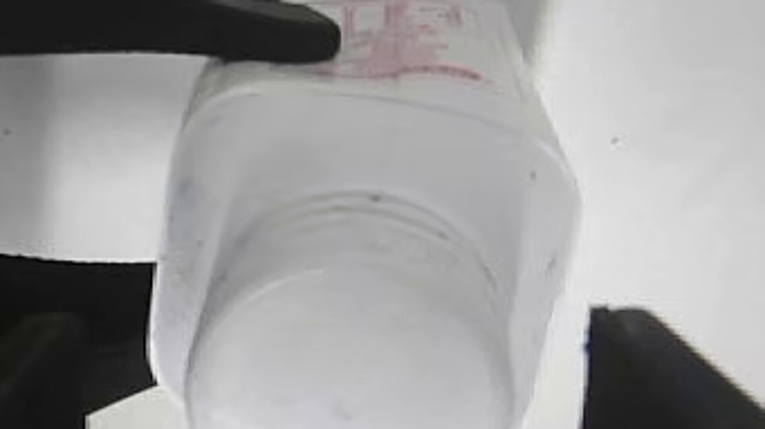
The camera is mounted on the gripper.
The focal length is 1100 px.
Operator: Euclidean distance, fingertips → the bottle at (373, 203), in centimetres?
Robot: 2.9
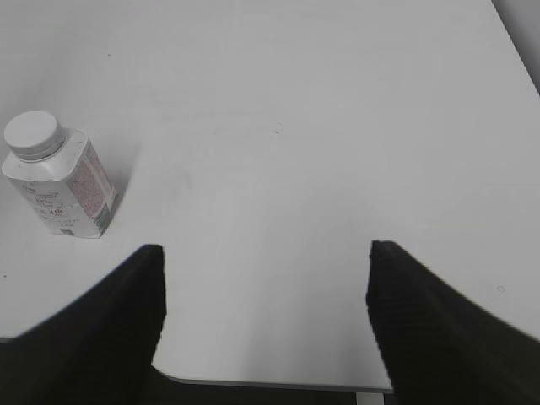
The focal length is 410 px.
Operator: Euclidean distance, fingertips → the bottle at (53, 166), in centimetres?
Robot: 26.8
